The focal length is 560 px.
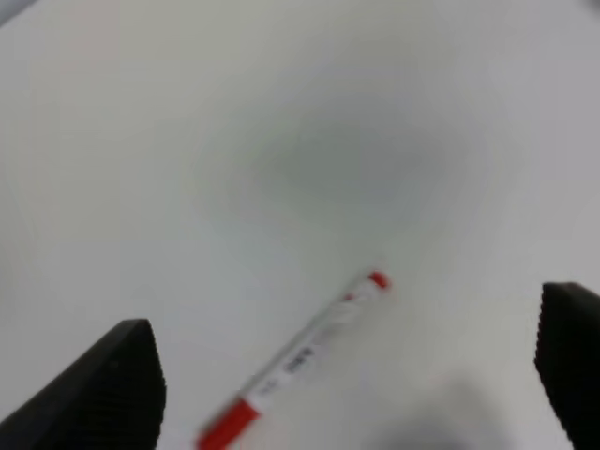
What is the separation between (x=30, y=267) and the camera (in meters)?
0.388

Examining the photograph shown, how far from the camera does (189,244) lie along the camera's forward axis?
377mm

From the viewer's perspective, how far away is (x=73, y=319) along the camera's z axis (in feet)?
1.214

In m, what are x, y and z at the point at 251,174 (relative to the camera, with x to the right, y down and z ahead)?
(-0.032, -0.037, 0.389)

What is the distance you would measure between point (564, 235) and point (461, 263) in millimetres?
62

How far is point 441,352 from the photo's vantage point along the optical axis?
0.327 metres

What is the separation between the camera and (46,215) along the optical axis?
1.316 feet

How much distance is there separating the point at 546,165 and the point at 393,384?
0.167 metres

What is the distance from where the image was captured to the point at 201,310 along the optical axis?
1.178 feet

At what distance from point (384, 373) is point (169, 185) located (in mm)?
193

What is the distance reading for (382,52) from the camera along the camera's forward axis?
407mm

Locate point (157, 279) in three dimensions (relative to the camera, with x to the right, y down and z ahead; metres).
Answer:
(-0.092, 0.034, 0.371)

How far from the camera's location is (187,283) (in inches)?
14.44

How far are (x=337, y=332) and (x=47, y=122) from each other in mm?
271

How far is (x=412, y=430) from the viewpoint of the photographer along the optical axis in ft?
1.036

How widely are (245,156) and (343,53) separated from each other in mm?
105

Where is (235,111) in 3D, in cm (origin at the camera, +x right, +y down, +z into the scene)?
(-4.5, -8.5, 40.9)

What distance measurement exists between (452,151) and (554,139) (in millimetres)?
63
